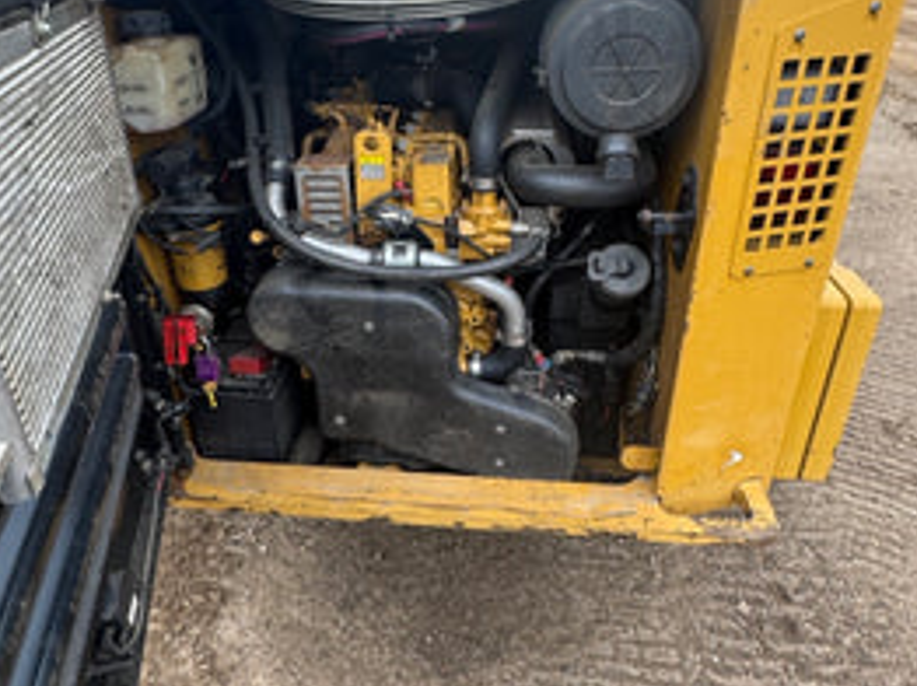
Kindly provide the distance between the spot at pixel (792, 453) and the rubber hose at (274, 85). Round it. 1.1 meters
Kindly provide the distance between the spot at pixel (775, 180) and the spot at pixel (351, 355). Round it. 0.7 meters
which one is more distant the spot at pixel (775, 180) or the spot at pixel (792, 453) the spot at pixel (792, 453)
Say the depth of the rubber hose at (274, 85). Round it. 1.4 meters
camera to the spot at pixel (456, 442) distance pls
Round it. 1.5 meters
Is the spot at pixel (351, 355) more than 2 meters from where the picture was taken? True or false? false
